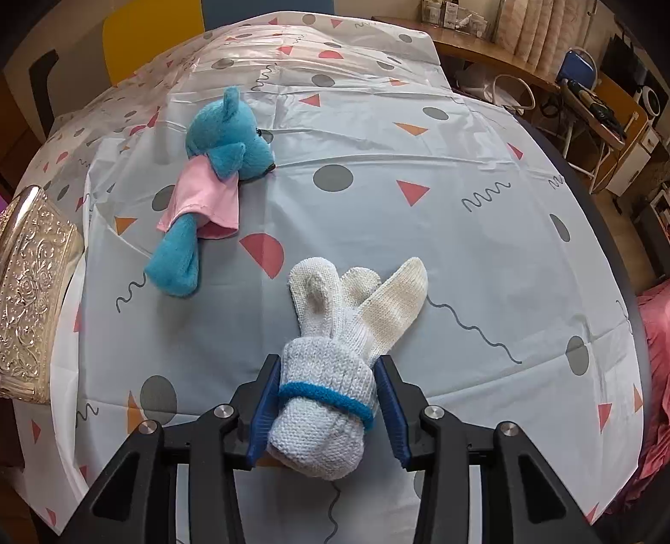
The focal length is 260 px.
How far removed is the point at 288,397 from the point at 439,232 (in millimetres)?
146

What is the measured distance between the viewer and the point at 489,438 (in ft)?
0.203

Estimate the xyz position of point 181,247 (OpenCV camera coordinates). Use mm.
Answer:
(-90, -16, 136)

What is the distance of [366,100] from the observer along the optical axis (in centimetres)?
25.9

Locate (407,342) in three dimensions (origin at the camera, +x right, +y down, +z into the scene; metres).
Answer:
(0.041, 0.039, 0.140)

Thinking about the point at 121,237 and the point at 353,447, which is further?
the point at 121,237

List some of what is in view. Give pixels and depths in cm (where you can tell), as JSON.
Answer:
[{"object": "patterned bed sheet", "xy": [443, 231], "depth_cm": 17.5}, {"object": "pink cloth", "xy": [661, 334]}, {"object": "blue plush bear", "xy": [219, 176], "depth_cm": 15.2}]

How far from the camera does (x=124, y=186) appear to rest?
197mm

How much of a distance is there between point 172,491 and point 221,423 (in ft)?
0.101

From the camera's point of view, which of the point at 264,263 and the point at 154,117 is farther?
the point at 154,117

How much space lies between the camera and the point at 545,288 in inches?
6.03

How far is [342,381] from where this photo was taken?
3.66 inches

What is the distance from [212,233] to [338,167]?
111 millimetres

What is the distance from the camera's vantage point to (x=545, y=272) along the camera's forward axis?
0.159 meters

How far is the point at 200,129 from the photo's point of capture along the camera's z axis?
0.151 metres

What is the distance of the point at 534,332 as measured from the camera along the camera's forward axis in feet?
0.454

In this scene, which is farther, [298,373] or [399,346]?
[399,346]

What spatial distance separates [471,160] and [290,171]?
17.1cm
